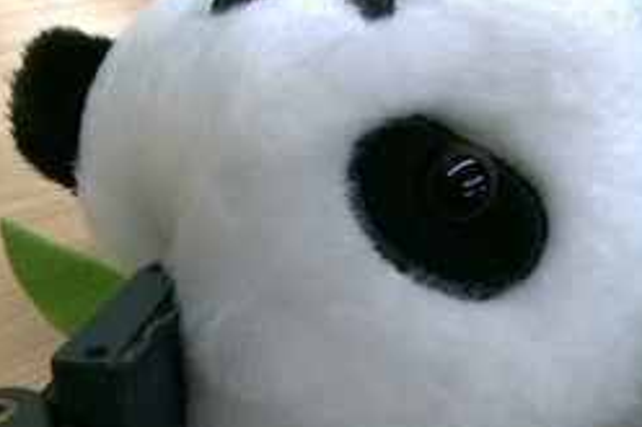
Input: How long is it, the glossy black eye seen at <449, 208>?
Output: 27 mm.
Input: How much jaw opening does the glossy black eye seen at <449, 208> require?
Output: 18 mm.
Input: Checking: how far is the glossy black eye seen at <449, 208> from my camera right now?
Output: 72 mm.
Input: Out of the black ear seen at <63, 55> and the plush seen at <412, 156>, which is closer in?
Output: The plush.
